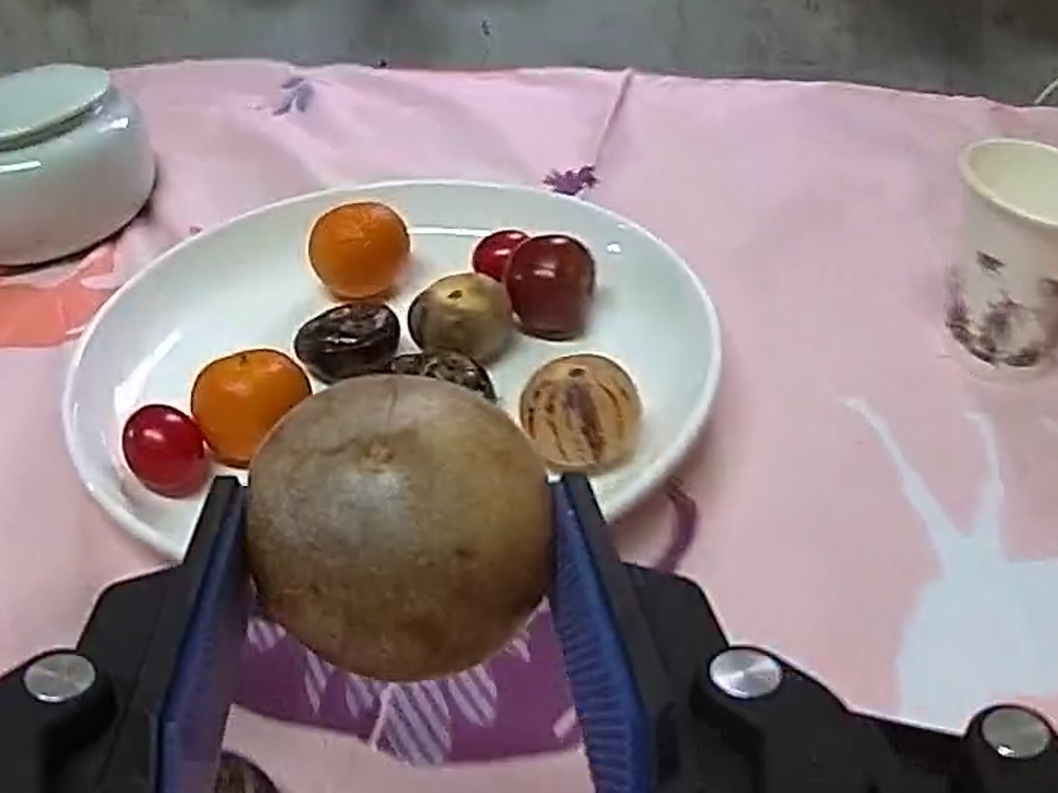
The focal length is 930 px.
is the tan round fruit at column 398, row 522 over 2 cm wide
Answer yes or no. yes
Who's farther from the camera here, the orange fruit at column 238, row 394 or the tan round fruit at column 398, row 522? the orange fruit
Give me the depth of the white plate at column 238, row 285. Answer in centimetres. 44 cm
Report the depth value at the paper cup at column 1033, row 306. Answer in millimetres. 301 mm
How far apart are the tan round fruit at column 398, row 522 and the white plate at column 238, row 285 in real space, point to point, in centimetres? 34 cm
